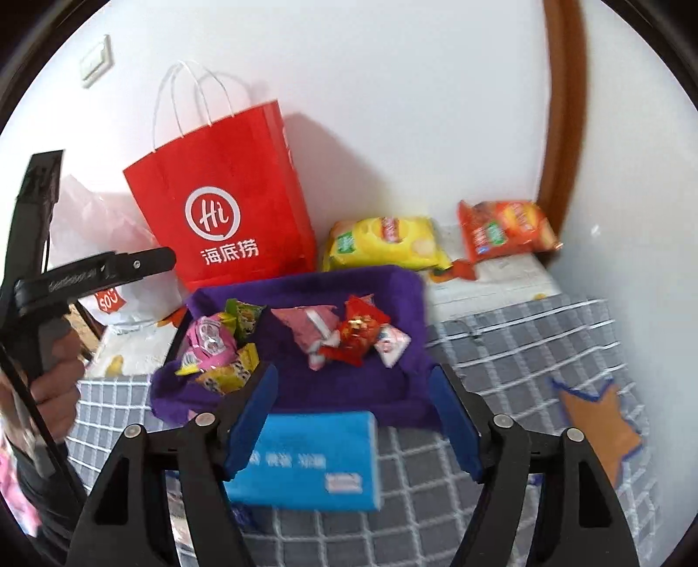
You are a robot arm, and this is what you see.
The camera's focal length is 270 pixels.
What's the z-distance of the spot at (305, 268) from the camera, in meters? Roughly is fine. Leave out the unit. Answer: 0.39
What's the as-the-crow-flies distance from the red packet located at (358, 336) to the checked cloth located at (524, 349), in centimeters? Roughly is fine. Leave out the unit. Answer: 21
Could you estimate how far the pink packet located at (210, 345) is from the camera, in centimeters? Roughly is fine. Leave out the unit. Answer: 27
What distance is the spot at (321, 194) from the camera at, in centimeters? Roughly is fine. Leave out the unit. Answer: 43
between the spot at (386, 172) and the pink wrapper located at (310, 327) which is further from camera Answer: spot at (386, 172)
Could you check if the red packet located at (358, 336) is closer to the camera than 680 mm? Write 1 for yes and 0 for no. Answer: 1
